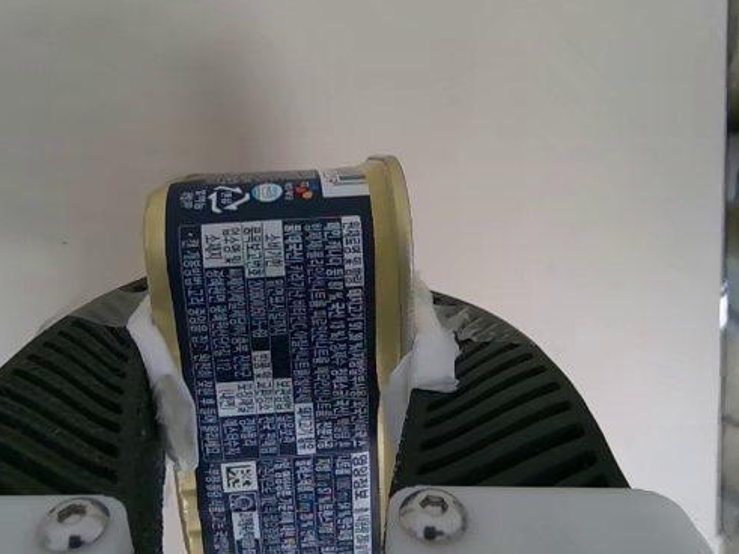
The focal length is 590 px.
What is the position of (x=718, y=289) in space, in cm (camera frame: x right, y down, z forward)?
(15.9, 0.6, 27.7)

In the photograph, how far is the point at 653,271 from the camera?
0.259 m

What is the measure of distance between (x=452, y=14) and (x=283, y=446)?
0.511 feet

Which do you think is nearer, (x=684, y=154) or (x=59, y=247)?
(x=59, y=247)

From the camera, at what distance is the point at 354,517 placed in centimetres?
11.6

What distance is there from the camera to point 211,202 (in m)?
0.098

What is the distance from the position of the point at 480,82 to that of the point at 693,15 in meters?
0.097

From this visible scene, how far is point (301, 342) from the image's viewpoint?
0.109 meters

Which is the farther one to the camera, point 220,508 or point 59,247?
point 59,247

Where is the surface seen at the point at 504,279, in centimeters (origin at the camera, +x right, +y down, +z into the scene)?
(5.2, 0.1, 23.1)

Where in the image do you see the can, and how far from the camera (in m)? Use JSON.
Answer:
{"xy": [282, 380], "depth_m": 0.110}

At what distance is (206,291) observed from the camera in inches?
3.92

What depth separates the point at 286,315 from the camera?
0.107 m

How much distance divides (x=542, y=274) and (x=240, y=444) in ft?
0.524

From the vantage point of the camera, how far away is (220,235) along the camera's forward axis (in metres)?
0.098

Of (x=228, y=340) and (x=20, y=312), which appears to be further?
(x=20, y=312)

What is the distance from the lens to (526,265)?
0.233m
